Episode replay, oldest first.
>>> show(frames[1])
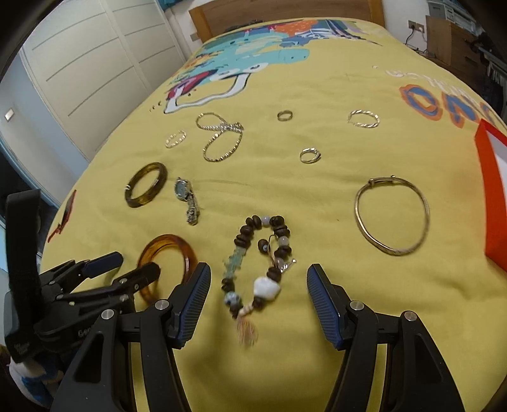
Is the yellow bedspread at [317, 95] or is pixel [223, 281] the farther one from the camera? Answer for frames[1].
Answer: the yellow bedspread at [317, 95]
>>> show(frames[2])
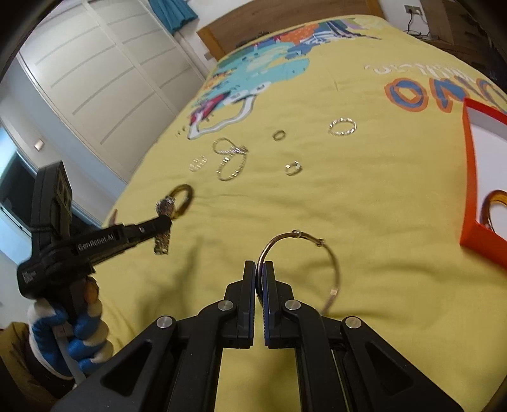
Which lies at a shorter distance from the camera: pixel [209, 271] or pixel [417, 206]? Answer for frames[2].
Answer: pixel [417, 206]
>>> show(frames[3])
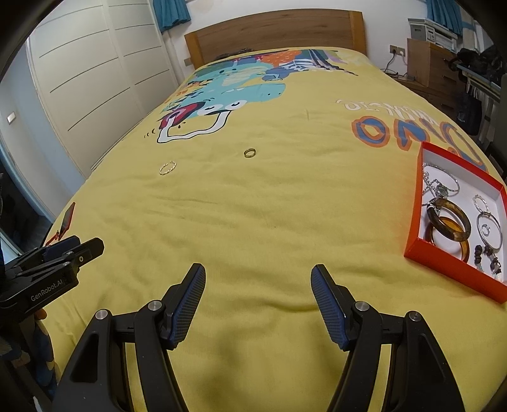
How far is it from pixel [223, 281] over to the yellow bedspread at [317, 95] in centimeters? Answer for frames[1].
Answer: about 26.6 centimetres
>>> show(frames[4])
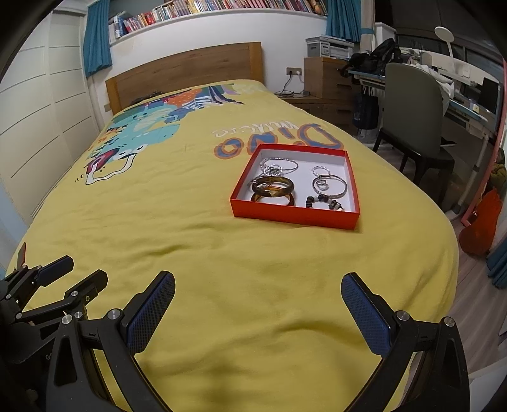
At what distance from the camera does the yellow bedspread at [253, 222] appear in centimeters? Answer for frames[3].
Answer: about 22.9 centimetres
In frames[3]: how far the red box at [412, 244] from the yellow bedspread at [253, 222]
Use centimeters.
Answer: about 17.9 centimetres
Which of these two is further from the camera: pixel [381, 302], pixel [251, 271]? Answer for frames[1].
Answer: pixel [251, 271]
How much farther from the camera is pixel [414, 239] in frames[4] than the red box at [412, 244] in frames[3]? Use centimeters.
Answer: 9.7 centimetres
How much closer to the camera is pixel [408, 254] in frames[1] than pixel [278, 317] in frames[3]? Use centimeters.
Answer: 5.1 centimetres
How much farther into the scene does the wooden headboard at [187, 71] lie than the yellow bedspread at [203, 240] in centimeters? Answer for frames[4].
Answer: about 105.0 centimetres
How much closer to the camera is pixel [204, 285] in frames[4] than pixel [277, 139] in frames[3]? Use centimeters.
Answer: 10.0 centimetres
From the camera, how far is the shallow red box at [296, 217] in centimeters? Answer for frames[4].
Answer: about 29.0 centimetres
